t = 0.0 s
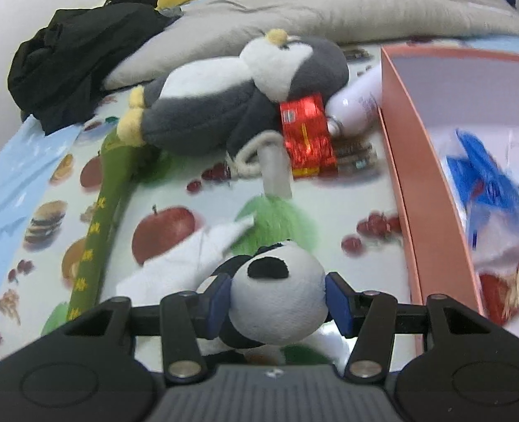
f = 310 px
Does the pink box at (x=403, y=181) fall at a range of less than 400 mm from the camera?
yes
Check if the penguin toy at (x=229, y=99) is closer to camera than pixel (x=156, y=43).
yes
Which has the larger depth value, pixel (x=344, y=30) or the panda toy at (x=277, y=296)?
pixel (x=344, y=30)
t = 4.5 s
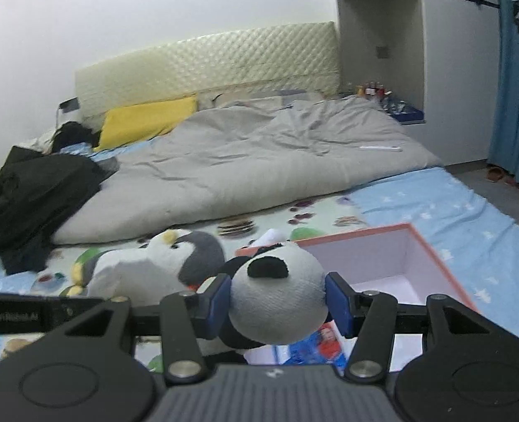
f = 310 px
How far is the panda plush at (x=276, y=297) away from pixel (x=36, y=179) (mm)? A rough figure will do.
996
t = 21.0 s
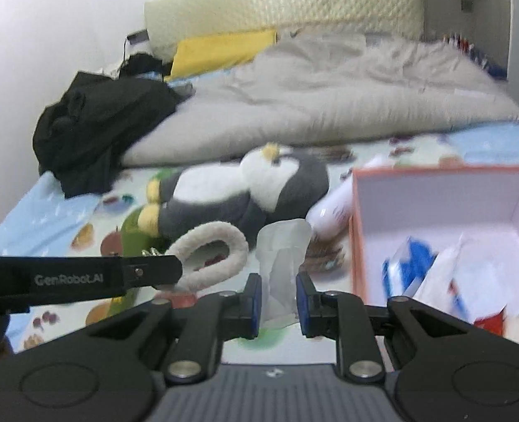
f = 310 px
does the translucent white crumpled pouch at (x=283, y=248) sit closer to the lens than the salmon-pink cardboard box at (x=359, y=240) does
yes
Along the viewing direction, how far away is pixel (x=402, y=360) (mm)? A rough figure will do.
68
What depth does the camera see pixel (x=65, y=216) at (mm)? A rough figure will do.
691
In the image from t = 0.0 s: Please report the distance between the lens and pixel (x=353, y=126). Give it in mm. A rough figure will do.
358
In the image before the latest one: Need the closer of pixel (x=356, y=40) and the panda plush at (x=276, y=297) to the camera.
panda plush at (x=276, y=297)
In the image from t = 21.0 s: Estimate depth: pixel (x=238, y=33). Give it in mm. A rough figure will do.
1692
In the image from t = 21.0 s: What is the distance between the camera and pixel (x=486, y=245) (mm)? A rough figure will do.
398
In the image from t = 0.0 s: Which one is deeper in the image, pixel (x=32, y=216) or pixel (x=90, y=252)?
pixel (x=32, y=216)
